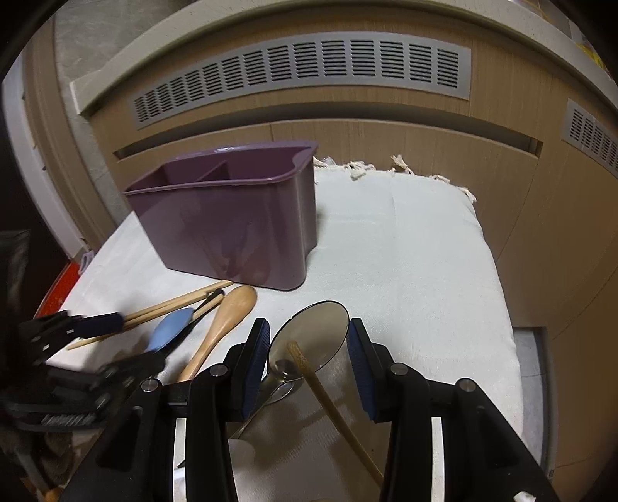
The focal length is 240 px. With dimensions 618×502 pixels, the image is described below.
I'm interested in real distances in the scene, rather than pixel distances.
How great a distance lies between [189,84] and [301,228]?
335mm

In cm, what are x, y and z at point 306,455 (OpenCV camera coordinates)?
(-0.1, 12.6, 11.8)

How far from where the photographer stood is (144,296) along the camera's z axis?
8.79 inches

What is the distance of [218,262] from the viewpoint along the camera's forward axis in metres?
0.208

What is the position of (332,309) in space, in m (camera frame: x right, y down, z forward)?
(0.014, 0.026, 0.129)

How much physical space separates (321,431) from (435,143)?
35.7 cm

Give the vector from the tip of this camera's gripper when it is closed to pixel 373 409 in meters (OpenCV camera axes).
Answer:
(0.020, 0.011, -0.065)

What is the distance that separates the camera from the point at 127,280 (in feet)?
0.799

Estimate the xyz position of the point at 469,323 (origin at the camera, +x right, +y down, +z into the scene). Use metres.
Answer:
(0.140, 0.053, 0.166)

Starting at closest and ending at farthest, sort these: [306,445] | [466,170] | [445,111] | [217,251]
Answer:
[306,445]
[217,251]
[445,111]
[466,170]

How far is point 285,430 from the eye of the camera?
13.1 cm

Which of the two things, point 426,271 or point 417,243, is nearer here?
point 426,271

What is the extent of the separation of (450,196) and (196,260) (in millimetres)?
328

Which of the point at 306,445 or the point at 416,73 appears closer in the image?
the point at 306,445

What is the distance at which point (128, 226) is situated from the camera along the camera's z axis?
336mm

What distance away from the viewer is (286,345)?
0.120 metres

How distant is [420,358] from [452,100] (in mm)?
310

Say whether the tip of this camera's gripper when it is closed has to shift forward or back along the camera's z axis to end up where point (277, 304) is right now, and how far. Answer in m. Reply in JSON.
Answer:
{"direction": "forward", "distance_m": 0.075}

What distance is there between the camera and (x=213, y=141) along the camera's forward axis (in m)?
0.350

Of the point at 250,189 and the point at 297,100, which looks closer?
the point at 250,189

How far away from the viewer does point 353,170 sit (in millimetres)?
322

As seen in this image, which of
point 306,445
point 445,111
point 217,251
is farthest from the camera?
point 445,111

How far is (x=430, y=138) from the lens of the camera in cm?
26.8

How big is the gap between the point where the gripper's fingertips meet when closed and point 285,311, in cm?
7.3

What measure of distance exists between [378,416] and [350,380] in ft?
0.323

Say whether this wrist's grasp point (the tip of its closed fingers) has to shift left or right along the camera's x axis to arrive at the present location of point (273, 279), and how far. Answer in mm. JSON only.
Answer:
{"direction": "left", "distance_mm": 31}

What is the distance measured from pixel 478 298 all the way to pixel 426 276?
0.190ft
